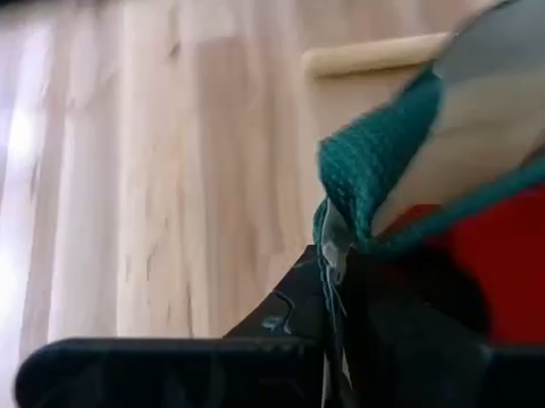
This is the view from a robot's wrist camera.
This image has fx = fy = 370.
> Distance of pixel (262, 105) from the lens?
248 millimetres.
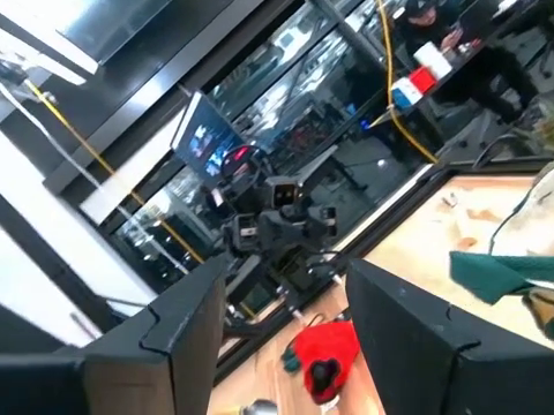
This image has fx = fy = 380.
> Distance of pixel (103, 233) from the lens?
3698 millimetres.
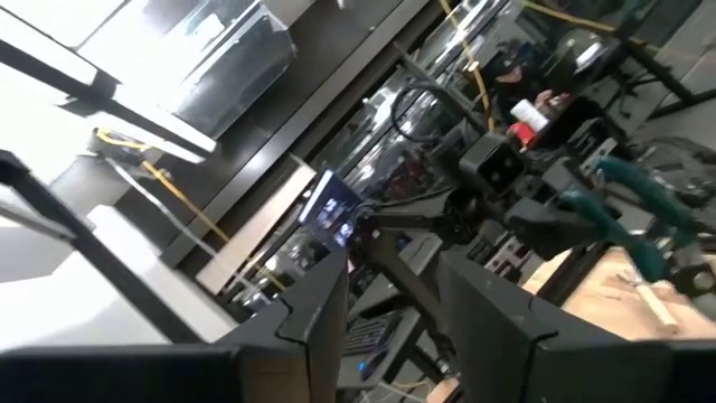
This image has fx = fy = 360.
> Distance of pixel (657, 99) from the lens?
3137 millimetres.
